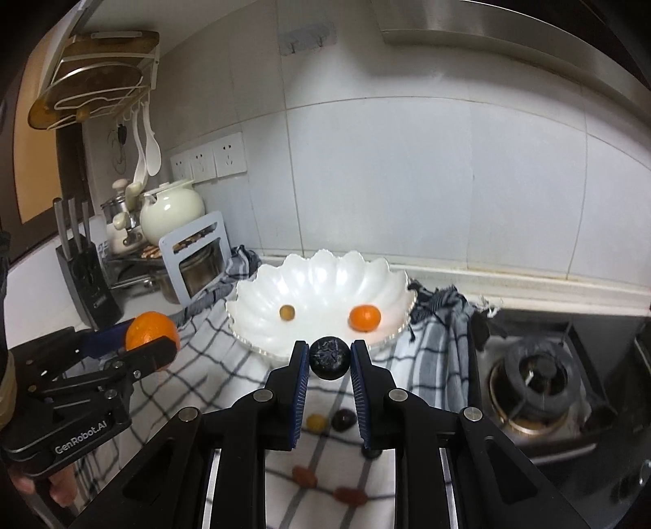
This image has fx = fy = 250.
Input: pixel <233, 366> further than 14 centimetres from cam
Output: yes
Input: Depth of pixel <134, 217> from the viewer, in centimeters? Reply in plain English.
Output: 47.2 centimetres from the camera.
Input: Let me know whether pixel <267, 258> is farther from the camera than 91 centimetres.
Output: no
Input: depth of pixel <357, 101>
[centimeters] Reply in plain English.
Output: Estimated at 35.0 centimetres.
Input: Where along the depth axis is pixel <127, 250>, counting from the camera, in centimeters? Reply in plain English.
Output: It's roughly 47.3 centimetres from the lens.
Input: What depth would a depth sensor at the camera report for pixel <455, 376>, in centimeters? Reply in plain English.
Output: I'd say 23.9 centimetres.
